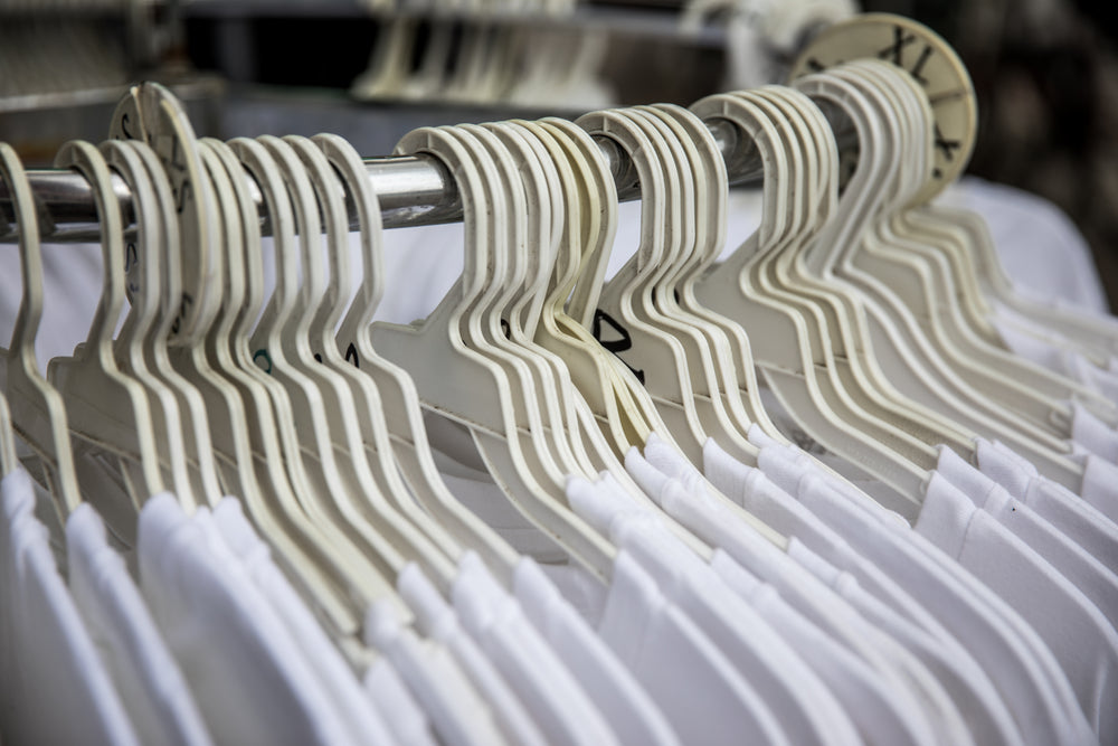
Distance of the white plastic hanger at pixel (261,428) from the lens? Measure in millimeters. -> Approximately 537 millimeters.
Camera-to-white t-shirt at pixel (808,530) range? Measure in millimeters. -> Approximately 555 millimeters.
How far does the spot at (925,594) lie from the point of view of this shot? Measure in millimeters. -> Approximately 541 millimeters.
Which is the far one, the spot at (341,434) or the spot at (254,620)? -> The spot at (341,434).
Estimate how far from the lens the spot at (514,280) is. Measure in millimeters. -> Approximately 579 millimeters.
